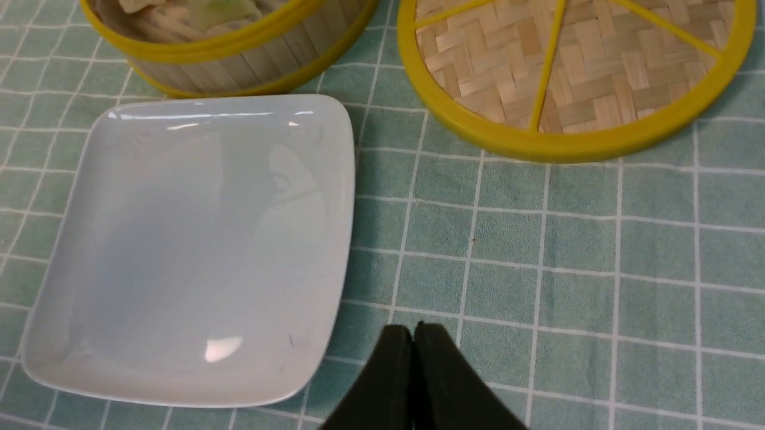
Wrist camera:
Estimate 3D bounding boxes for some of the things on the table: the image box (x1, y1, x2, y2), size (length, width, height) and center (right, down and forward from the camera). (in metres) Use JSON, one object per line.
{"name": "white square plate", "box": [22, 96, 354, 407], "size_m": [0.237, 0.236, 0.020], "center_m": [-0.140, 0.018, 0.415]}

